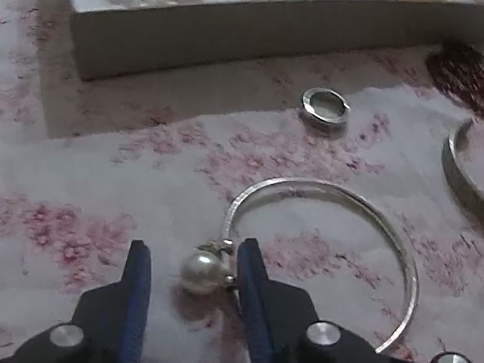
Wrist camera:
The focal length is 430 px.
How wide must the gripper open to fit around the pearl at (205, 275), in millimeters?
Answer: Close to 14 mm.
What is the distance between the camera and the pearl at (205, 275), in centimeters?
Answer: It's 12.4 cm away.
